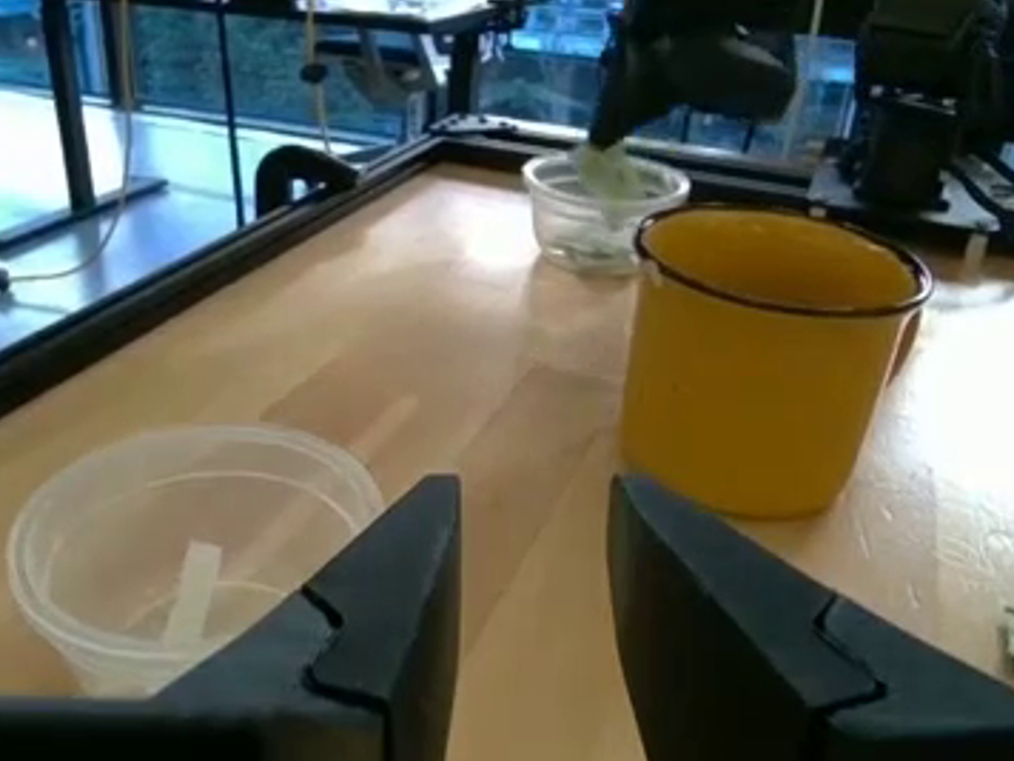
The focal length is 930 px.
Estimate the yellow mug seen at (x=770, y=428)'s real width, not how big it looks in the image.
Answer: 0.095 m
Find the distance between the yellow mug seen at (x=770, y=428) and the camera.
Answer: 0.342 m
